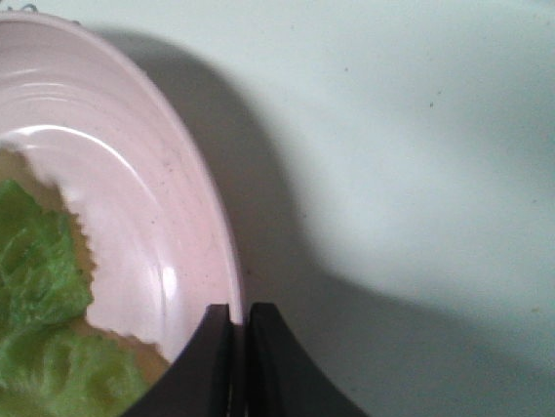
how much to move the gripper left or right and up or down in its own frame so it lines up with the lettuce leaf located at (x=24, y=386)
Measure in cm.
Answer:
left: 6.8 centimetres; down: 3.3 centimetres
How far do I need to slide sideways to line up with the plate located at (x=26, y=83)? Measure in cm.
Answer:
left: 7.5 centimetres
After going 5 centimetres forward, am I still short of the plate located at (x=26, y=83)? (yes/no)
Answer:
yes
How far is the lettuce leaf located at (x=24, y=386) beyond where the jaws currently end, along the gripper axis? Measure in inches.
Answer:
approx. 1.0 inches
